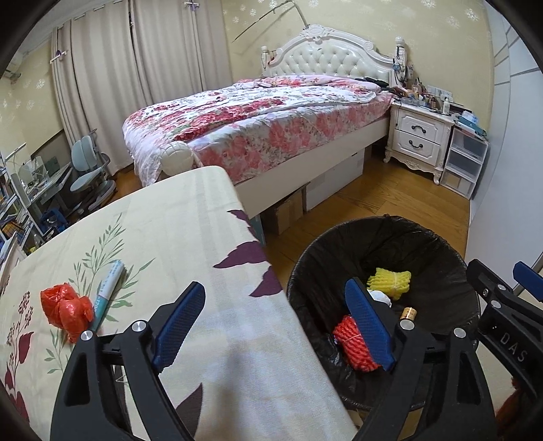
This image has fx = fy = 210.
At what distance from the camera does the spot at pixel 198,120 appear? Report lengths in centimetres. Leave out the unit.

59.4

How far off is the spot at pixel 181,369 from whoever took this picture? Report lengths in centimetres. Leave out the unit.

11.1

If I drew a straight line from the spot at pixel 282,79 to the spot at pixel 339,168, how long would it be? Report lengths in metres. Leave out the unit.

1.030

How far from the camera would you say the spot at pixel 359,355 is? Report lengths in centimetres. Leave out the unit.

19.8

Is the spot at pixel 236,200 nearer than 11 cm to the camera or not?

No.

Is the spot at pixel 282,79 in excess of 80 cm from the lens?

Yes.

